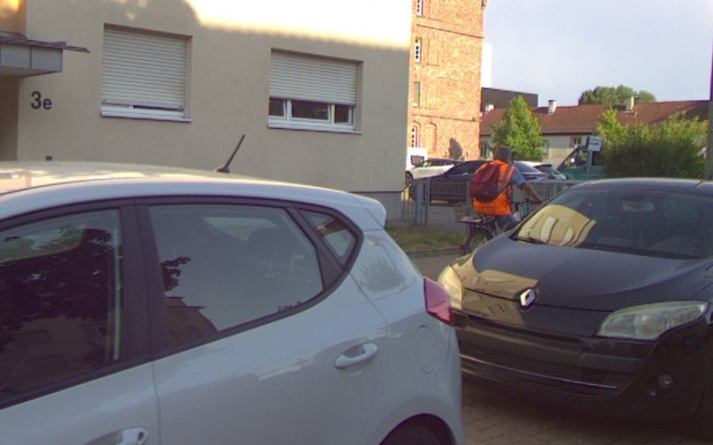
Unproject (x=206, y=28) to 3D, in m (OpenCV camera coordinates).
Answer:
(-2.52, -3.13, 13.63)

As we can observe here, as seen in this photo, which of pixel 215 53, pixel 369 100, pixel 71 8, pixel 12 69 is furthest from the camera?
pixel 369 100

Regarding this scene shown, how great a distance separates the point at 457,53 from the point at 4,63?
70.9m

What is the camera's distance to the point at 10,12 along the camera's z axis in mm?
11314

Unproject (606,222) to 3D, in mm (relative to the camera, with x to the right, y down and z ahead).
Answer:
(1977, -15, 7325)

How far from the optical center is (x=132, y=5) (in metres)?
12.6

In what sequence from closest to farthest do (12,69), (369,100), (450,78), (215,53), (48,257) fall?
(48,257) < (12,69) < (215,53) < (369,100) < (450,78)

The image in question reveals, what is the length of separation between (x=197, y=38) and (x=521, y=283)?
9.47 m

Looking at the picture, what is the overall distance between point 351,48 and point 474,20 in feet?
217

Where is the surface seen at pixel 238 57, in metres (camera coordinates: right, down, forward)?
(-2.04, -2.75, 14.21)

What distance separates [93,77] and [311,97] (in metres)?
4.80

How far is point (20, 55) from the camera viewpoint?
10.1 m

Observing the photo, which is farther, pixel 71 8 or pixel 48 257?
pixel 71 8

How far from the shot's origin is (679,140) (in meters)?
26.5

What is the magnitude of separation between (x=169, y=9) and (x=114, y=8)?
1.07 m

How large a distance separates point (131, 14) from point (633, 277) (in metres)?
9.54

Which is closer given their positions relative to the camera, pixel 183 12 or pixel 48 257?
pixel 48 257

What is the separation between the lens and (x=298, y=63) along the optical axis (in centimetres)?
1548

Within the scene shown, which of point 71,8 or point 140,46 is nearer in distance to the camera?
point 71,8

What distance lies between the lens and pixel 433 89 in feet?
251

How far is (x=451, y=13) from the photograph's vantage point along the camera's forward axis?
7750 cm

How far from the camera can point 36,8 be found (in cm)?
1134

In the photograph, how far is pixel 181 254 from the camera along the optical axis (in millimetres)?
3471
